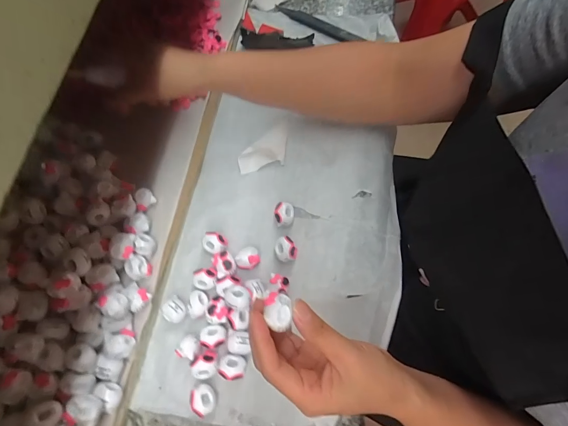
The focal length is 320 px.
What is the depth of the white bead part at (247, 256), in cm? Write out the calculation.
Opposite edges: (234, 258), (260, 258)
Real span ≈ 2.7 cm
Apparent span = 260 - 234 = 26 px
Distance from the camera = focal length · real span / apparent span = 320 · 2.7 / 26 = 33.2 cm
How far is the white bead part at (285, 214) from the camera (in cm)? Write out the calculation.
Opposite edges: (284, 202), (284, 226)
Real span ≈ 2.6 cm
Apparent span = 226 - 202 = 24 px
Distance from the camera = focal length · real span / apparent span = 320 · 2.6 / 24 = 34.7 cm
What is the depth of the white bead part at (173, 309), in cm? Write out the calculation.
Opposite edges: (164, 319), (183, 301)
Real span ≈ 2.6 cm
Apparent span = √((183 - 164)² + (319 - 301)²) = 26 px
Distance from the camera = focal length · real span / apparent span = 320 · 2.6 / 26 = 32.0 cm
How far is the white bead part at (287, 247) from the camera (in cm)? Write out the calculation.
Opposite edges: (285, 235), (285, 262)
Real span ≈ 2.7 cm
Apparent span = 262 - 235 = 27 px
Distance from the camera = focal length · real span / apparent span = 320 · 2.7 / 27 = 32.0 cm
